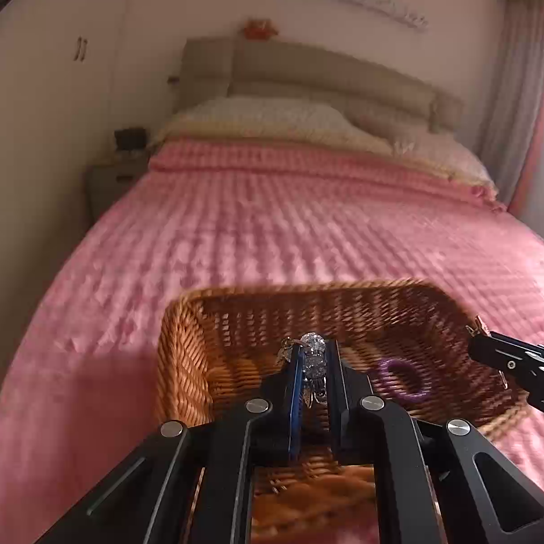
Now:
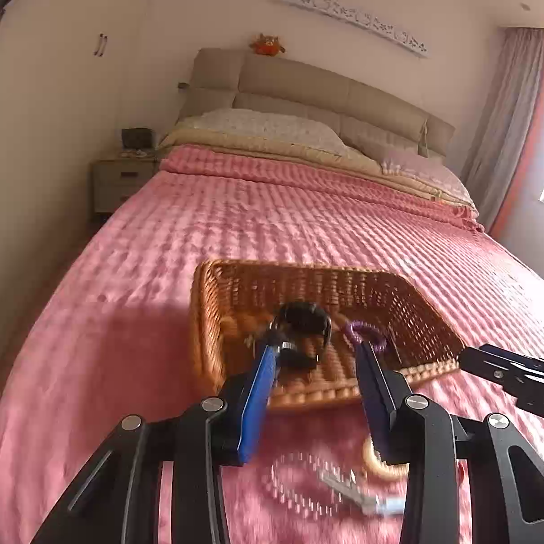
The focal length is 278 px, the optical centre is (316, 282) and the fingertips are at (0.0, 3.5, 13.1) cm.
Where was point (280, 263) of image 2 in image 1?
[284, 286]
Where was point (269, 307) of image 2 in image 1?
[272, 346]
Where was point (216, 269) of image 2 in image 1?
[195, 305]
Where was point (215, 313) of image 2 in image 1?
[199, 363]
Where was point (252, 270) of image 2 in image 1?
[245, 300]
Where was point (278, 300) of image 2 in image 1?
[284, 336]
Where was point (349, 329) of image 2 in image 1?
[382, 369]
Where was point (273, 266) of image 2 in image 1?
[274, 292]
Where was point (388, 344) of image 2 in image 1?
[433, 387]
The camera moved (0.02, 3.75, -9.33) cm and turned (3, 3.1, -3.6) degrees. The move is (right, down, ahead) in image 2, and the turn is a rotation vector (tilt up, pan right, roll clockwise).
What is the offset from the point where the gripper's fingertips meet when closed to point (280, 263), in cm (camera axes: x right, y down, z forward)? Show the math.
Same point in image 1: (284, 286)
Lens distortion: small
Without the rotation = (284, 286) rotated by (-3, -3.1, 3.6) degrees = (268, 298)
Parallax in y = 298 - 263 = 35 px
Pixels from centre = 298 - 282 = 16 px
Depth = (focal length * move down - pixels from centre * move ahead) / parallax = (278 * 3.75 - 16 * (-9.33)) / 35 = (1042.5 - (-149.28)) / 35 = 1191.78 / 35 = 34.1 cm
Right of the camera = (x - centre x) * depth / focal length = (280 - 316) * 34.1 / 278 = -4.4 cm
Down from the camera = (y - centre y) * depth / focal length = (263 - 282) * 34.1 / 278 = -2.3 cm
From the fingertips = (right, down, depth) - fingertips = (-4.4, -2.3, 34.1) - (0.0, 3.5, 13.1) = (-4.4, -5.8, 21.0) cm
Between the fingers? no
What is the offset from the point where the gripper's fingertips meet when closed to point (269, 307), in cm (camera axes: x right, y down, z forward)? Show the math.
Same point in image 1: (272, 346)
Lens distortion: small
Without the rotation = (272, 346) rotated by (-3, -3.1, 3.6) degrees = (251, 359)
Parallax in y = 359 - 307 = 52 px
Pixels from centre = 359 - 282 = 77 px
Depth = (focal length * move down - pixels from centre * move ahead) / parallax = (278 * 3.75 - 77 * (-9.33)) / 52 = (1042.5 - (-718.41)) / 52 = 1760.91 / 52 = 33.9 cm
Right of the camera = (x - centre x) * depth / focal length = (269 - 316) * 33.9 / 278 = -5.7 cm
Down from the camera = (y - centre y) * depth / focal length = (307 - 282) * 33.9 / 278 = 3.0 cm
From the fingertips = (right, down, depth) - fingertips = (-5.7, 3.0, 33.9) - (0.0, 3.5, 13.1) = (-5.7, -0.5, 20.8) cm
Between the fingers? no
